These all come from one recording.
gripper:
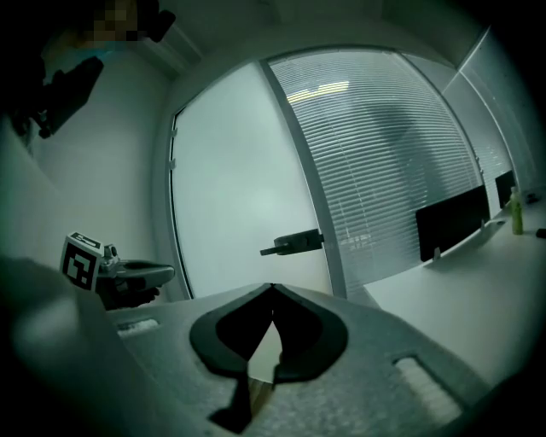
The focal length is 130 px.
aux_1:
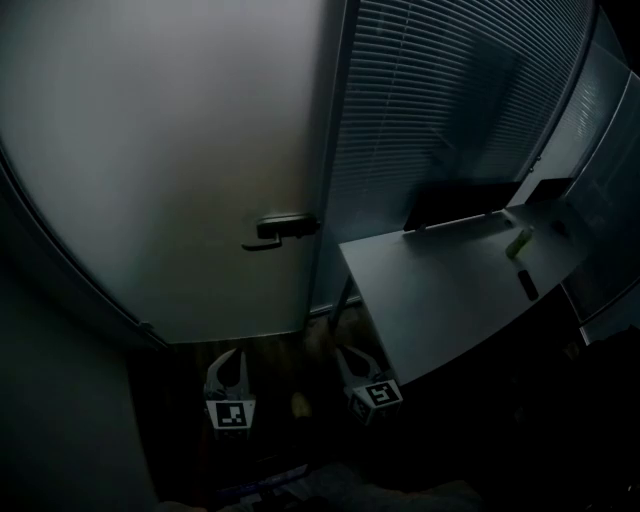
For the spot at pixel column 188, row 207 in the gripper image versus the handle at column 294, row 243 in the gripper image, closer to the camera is the handle at column 294, row 243 in the gripper image.
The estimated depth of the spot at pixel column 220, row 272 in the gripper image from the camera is 65.5 centimeters.
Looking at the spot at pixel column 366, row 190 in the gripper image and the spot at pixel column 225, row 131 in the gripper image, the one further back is the spot at pixel column 225, row 131 in the gripper image.
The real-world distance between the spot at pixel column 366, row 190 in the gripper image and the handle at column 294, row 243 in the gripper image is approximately 38.0 centimeters.
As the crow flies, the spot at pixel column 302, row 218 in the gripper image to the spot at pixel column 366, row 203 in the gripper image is 28.3 centimeters.
